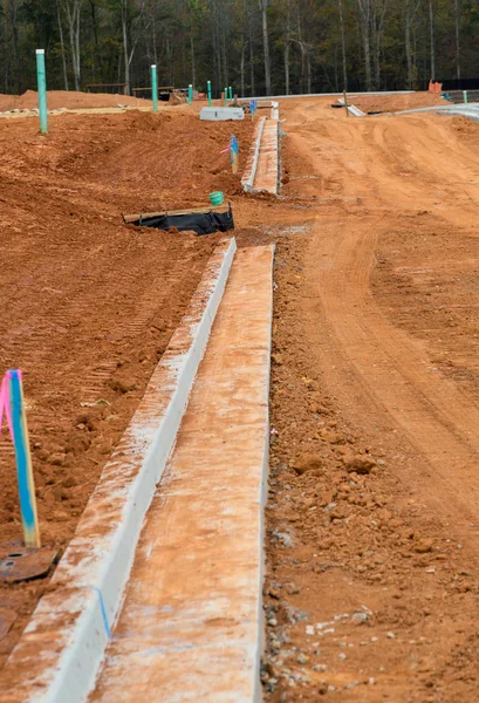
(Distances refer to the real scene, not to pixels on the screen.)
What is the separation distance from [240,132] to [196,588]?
4654cm

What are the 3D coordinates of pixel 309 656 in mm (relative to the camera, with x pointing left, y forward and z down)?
(-274, 7027, 1190)

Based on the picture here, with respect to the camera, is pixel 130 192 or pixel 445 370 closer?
pixel 445 370

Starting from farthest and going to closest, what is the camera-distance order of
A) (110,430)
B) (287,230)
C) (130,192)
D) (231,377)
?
(130,192) → (287,230) → (231,377) → (110,430)

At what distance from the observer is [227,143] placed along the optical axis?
47906 millimetres

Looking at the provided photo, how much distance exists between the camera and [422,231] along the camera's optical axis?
87.6 ft

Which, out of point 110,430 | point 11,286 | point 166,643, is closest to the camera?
point 166,643

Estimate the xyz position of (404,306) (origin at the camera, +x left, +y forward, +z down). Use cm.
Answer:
(-170, 1852, -46)

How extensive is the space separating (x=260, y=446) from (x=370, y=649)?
346cm

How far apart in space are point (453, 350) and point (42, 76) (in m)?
26.3

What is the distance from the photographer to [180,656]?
6.68 meters

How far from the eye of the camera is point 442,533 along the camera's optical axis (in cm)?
900

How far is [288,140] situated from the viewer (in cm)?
5244

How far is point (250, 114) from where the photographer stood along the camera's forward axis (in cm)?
7869

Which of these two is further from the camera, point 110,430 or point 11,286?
point 11,286

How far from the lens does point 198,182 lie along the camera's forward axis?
36187 mm

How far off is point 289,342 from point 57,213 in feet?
41.6

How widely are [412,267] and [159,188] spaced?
13.8 m

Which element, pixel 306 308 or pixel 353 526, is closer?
pixel 353 526

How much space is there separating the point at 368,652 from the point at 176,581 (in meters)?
1.07

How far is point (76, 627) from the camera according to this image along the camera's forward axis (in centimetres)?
662

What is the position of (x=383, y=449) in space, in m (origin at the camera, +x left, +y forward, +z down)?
(-0.90, 11.28, 0.61)

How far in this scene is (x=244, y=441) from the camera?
10703 mm
